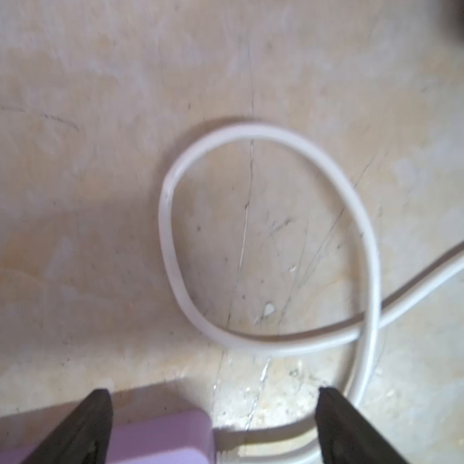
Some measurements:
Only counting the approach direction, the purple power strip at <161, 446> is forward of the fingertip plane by 0.018m.
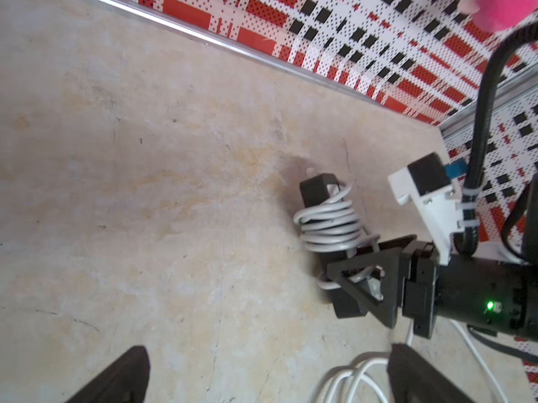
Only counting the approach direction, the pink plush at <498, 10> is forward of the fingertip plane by 0.316m.
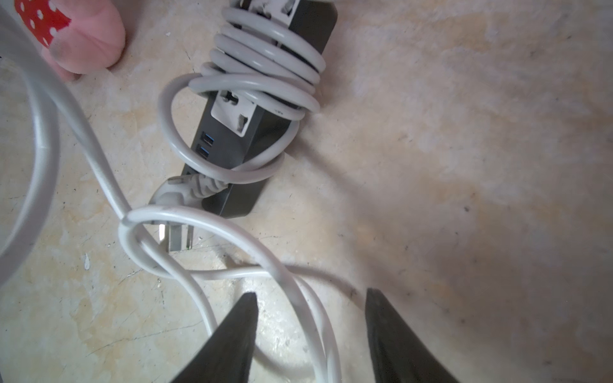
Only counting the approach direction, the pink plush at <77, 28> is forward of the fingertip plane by 0.204m.
